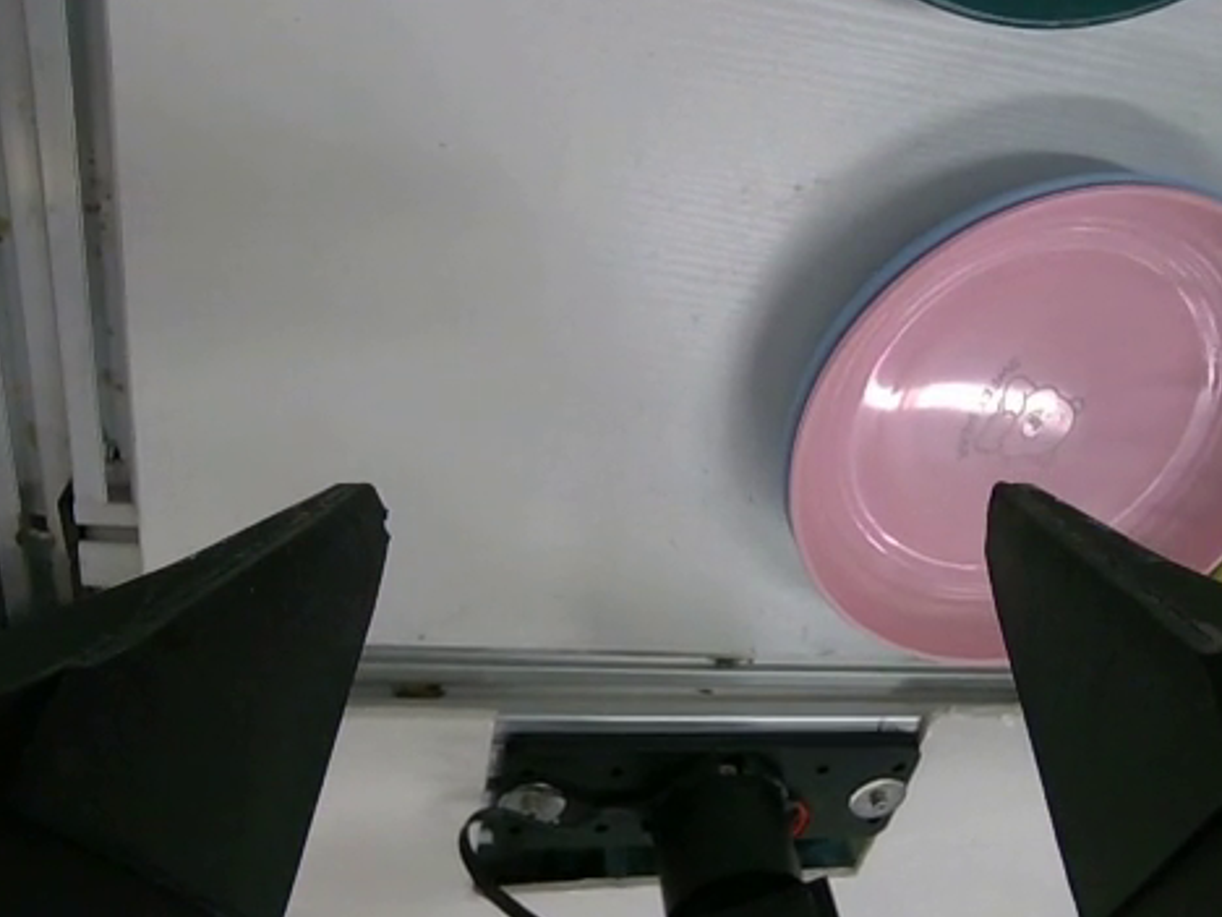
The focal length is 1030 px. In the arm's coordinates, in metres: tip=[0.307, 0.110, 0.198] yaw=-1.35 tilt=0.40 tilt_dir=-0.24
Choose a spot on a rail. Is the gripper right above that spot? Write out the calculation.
Rail: pixel (6, 197)
Spot straight below the gripper: (583, 141)
Error right in the picture ≈ -0.177 m
Error up in the picture ≈ -0.015 m
Picture right, in the arm's axes = (cos(yaw), sin(yaw)) = (cos(-1.35), sin(-1.35)) = (0.219, -0.976)
Picture up, in the arm's axes = (-sin(yaw), cos(yaw)) = (0.976, 0.219)
Move = error right × picture right + error up × picture up = -0.177 × (0.219, -0.976) + (-0.015) × (0.976, 0.219) = (-0.053, 0.169) m
Goal = tip + move = (0.307, 0.110) + (-0.053, 0.169) = (0.254, 0.279) m
Distance to move = √((-0.053)² + 0.169²) = 0.177 m
Lined up (within 0.02 m)? 0.177 ≥ 0.02, so no
